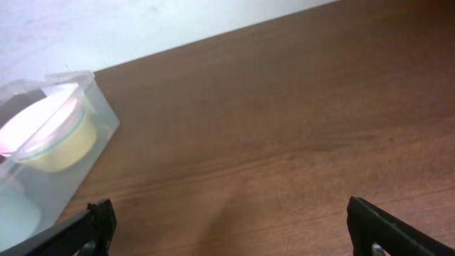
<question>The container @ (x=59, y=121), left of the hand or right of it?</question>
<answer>left</answer>
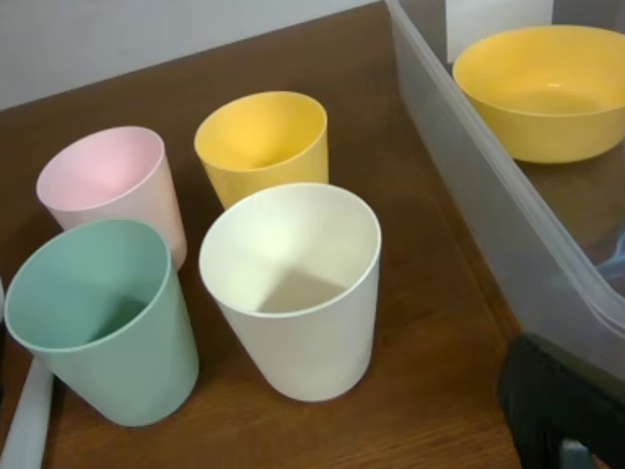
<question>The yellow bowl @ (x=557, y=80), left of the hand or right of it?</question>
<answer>right</answer>
